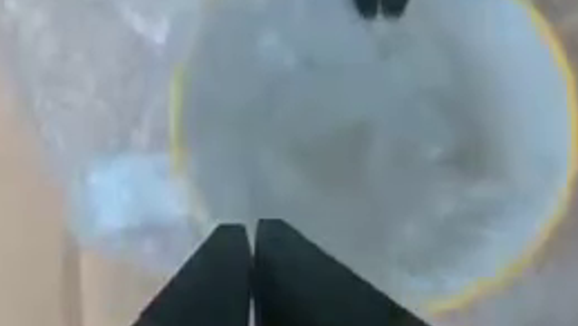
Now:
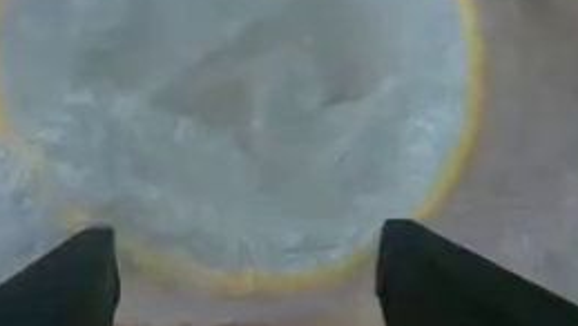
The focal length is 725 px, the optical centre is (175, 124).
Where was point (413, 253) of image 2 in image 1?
on the gripper
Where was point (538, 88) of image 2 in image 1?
out of view
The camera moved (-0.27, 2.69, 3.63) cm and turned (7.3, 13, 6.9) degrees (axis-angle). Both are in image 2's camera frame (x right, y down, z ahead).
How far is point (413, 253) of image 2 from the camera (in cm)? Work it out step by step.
Same point in image 1: it moves with the camera, so can't triangulate
Estimated depth ≈ 9.3 cm
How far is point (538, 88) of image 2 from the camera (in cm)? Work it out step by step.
Same point in image 1: out of view, so can't triangulate
Estimated depth ≈ 23.3 cm
